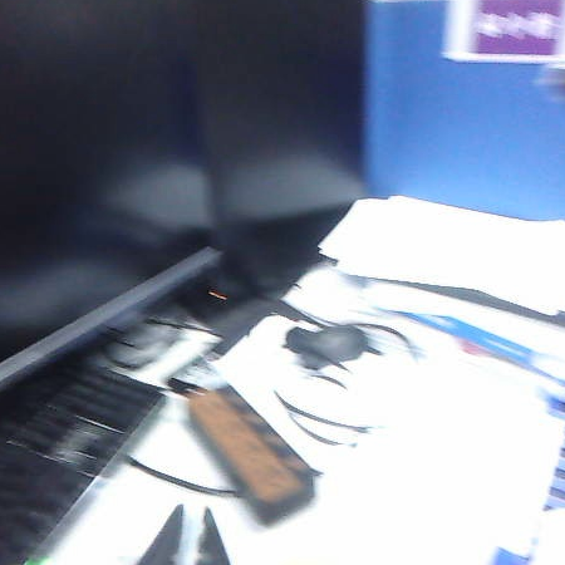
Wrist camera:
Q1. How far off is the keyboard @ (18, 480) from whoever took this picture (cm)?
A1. Roughly 57.0 cm.

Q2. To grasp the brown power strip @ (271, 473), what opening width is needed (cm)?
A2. Roughly 6.8 cm.

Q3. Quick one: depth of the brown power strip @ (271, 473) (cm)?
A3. Roughly 57.0 cm.

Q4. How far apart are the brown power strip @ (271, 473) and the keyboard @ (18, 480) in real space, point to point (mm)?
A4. Roughly 252 mm.

